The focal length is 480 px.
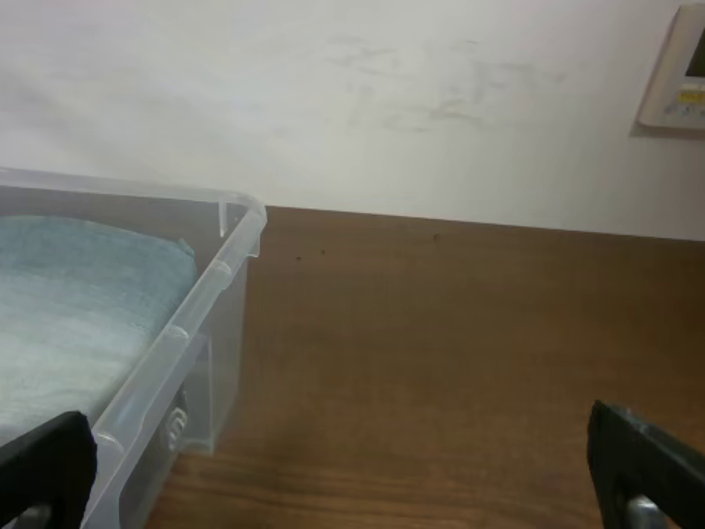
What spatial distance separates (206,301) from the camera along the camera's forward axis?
0.682 ft

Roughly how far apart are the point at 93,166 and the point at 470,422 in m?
0.55

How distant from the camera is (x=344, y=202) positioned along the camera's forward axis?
2.066 feet

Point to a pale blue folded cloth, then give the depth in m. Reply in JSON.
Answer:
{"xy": [2, 307], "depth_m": 0.207}

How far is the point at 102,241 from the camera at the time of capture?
0.869ft

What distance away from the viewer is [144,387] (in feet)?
0.54

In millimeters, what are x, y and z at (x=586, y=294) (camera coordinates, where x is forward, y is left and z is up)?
(503, -239, -31)

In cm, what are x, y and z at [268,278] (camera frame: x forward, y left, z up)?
(46.7, 8.4, -1.4)

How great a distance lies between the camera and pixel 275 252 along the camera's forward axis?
51.8cm

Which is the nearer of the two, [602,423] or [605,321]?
[602,423]

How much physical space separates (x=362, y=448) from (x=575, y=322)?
0.26 metres

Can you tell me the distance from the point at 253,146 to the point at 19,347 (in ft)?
1.43

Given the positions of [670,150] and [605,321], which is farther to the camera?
[670,150]

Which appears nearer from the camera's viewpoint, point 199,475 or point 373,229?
point 199,475

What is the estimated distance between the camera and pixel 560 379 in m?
0.38

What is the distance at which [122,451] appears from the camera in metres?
0.14

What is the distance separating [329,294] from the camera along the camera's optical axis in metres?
0.45

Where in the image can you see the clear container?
(207, 294)

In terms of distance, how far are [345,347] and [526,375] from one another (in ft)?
0.47

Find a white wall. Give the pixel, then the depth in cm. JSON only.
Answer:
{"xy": [294, 102], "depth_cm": 56.4}
